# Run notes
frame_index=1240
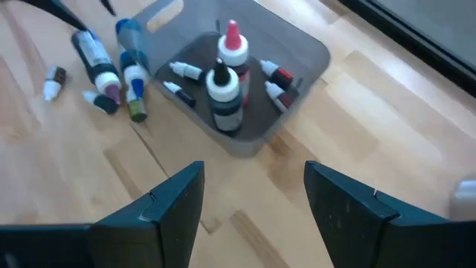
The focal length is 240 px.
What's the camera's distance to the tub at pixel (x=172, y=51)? 333 mm
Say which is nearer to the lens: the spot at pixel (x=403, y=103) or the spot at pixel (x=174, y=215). the spot at pixel (x=174, y=215)
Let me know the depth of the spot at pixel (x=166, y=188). 77 mm
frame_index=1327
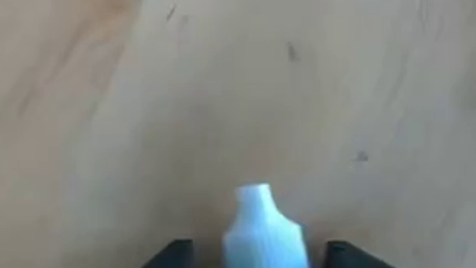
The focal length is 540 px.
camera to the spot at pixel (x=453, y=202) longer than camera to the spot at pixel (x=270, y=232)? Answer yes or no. yes
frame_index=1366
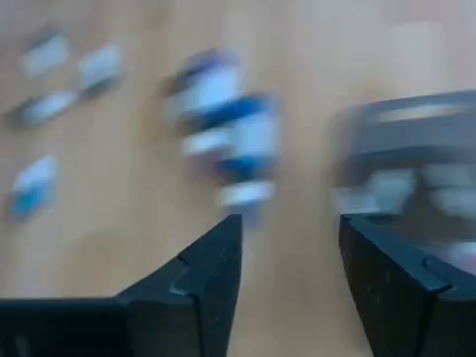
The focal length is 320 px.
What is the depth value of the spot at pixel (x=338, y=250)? 273 mm
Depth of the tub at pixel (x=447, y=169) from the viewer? 280 mm
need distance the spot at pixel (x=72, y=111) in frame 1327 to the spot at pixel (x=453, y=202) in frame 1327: 79 mm
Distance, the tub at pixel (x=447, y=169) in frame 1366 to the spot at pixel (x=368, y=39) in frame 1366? 159 mm
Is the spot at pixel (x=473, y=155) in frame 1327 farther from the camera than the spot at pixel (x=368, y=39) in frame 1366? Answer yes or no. no
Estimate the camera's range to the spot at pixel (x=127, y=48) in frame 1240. 306 mm
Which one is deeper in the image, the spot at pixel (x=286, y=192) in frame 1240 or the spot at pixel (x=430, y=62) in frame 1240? the spot at pixel (x=430, y=62) in frame 1240
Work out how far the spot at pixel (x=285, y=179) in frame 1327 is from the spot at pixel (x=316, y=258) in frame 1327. 17 mm
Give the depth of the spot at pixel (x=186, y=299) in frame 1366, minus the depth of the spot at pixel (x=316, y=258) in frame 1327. -50 mm
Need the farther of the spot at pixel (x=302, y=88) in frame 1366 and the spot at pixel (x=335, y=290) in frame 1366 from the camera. the spot at pixel (x=302, y=88) in frame 1366
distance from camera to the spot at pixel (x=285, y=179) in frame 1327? 109 mm
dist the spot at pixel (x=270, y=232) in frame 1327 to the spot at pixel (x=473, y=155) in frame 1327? 50 mm
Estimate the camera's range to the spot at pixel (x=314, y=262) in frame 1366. 273 mm
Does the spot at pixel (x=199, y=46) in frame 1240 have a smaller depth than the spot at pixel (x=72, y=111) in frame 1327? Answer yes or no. no
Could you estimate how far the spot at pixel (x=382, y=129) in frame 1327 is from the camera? 112 mm
